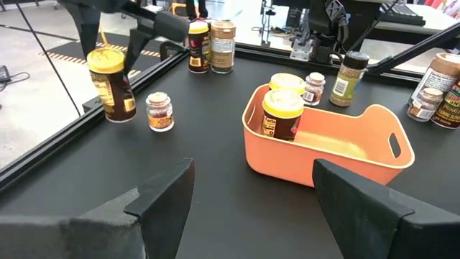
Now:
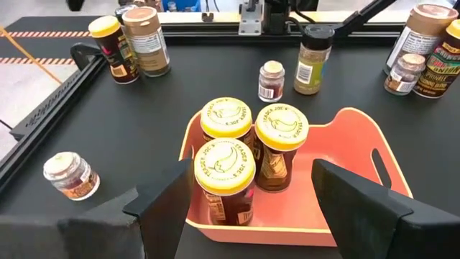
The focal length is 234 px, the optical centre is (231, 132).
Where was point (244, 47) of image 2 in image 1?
[292, 68]
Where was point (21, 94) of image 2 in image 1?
[81, 88]
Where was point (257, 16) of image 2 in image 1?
[306, 49]
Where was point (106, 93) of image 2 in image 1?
[182, 75]
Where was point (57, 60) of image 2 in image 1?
hidden
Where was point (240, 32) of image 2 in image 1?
[291, 57]
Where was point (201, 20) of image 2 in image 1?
[260, 45]
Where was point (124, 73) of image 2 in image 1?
[199, 64]
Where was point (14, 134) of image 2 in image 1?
[84, 107]
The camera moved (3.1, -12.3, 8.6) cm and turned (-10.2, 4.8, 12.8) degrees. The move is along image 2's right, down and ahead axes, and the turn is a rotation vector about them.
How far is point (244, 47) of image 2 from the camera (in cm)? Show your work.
Match in image 1: (292, 68)
Lens distortion: small
Without the rotation = (292, 68) rotated by (10.2, -4.8, -12.8) degrees = (254, 11)
Disparity in y = 11 - 47 = -36 px
Pixels from centre = 11 - 132 = -121 px
Depth = (focal length × move down - pixels from centre × move ahead) / disparity = (234 × (-12.3) - (-121) × 8.6) / (-36) = (-2878.2 - (-1040.6)) / (-36) = -1837.6 / (-36) = 51.0 cm
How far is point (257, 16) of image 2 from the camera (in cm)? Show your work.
Match in image 1: (306, 49)
Lens distortion: small
Without the rotation = (306, 49) rotated by (10.2, -4.8, -12.8) degrees = (264, -13)
Disparity in y = -13 - 16 = -29 px
Pixels from centre = -13 - 132 = -145 px
Depth = (focal length × move down - pixels from centre × move ahead) / disparity = (234 × (-12.3) - (-145) × 8.6) / (-29) = (-2878.2 - (-1247)) / (-29) = -1631.2 / (-29) = 56.2 cm
